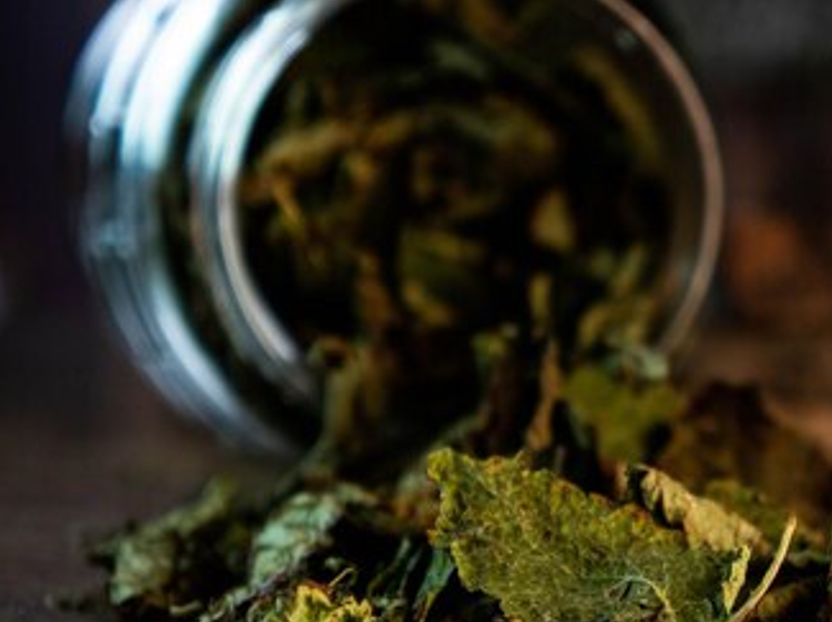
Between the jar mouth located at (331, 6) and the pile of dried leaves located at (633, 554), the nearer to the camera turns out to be the pile of dried leaves.
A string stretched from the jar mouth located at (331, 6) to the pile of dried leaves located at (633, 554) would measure 15.5 cm.
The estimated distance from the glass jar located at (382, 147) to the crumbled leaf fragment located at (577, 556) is 16.7 cm.
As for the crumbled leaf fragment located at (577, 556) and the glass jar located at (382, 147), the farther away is the glass jar.
